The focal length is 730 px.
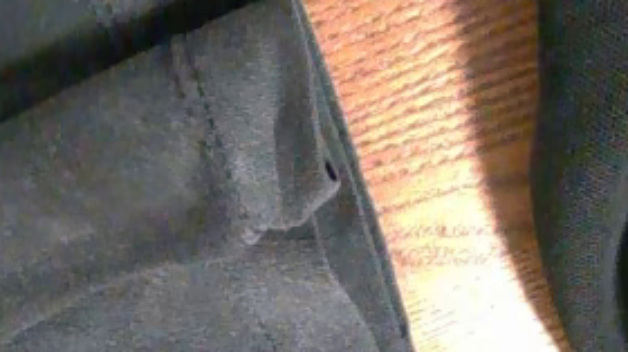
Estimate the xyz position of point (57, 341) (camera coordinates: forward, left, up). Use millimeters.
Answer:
(152, 56, -36)

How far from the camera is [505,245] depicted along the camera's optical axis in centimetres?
15.7

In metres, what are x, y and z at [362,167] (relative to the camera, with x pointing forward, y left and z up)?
(0.153, -0.010, 0.002)

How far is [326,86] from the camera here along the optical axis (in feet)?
0.486

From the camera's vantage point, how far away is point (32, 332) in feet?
0.499

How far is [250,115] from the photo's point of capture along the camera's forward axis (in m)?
0.134

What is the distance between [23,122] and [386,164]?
0.241 feet

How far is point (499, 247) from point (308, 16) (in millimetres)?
63

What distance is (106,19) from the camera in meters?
0.143

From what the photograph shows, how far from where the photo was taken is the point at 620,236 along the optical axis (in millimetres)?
147

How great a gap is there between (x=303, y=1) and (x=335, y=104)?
0.021 meters

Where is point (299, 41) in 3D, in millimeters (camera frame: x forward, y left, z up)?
(135, 3, 24)

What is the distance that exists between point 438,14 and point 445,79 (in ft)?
0.042

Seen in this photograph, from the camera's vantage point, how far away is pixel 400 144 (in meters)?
0.153

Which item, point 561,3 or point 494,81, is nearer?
point 561,3

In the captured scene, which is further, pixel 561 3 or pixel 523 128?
pixel 523 128

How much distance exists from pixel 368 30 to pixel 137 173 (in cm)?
5.4

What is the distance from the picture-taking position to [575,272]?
14.7 cm

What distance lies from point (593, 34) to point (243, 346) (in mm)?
89

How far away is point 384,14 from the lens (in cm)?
14.9
